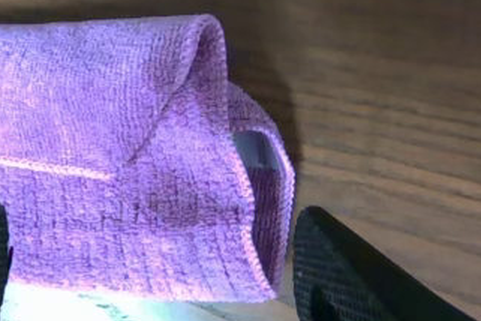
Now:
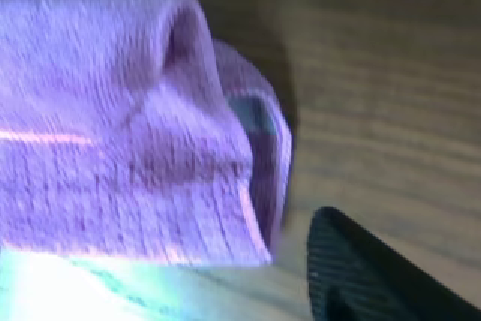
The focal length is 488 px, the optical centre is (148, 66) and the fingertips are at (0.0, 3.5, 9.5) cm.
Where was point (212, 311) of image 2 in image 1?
out of view
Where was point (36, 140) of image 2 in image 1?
[47, 173]
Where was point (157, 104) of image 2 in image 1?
[163, 140]
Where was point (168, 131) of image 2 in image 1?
[172, 171]
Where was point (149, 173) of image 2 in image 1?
[153, 214]
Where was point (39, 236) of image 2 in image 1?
[47, 272]
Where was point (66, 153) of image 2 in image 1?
[74, 190]
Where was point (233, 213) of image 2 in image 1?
[236, 258]
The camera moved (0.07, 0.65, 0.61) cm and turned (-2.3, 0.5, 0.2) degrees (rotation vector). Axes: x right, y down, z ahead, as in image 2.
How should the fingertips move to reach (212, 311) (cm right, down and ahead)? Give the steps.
Match in image 1: out of view, so can't triangulate
Estimated depth ~ 18.5 cm
Right of the camera = (x - centre x) * depth / focal length = (212 - 148) * 18.5 / 488 = 2.4 cm
Down from the camera = (y - centre y) * depth / focal length = (311 - 66) * 18.5 / 488 = 9.3 cm
From the fingertips = (right, down, depth) - fingertips = (2.4, 9.3, 18.5) - (0.0, 3.5, 9.5) = (2.4, 5.8, 9.0) cm
Would closing now pinch that exact spot? no
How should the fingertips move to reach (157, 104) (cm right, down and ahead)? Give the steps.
Match in image 1: (163, 140)
Lens distortion: small
Corrected for the turn = (163, 140) rotated by (2.3, -0.5, -0.2) degrees = (159, 120)
Disparity in y = 120 - 104 = 16 px
Pixels from centre = 120 - 66 = 54 px
Depth = (focal length * move down - pixels from centre * move ahead) / disparity = (488 * 0.65 - 54 * 0.61) / 16 = (317.2 - 32.94) / 16 = 284.26 / 16 = 17.8 cm
Right of the camera = (x - centre x) * depth / focal length = (157 - 148) * 17.8 / 488 = 0.3 cm
Down from the camera = (y - centre y) * depth / focal length = (104 - 66) * 17.8 / 488 = 1.4 cm
From the fingertips = (right, down, depth) - fingertips = (0.3, 1.4, 17.8) - (0.0, 3.5, 9.5) = (0.3, -2.1, 8.3) cm
Would closing now pinch that exact spot? no
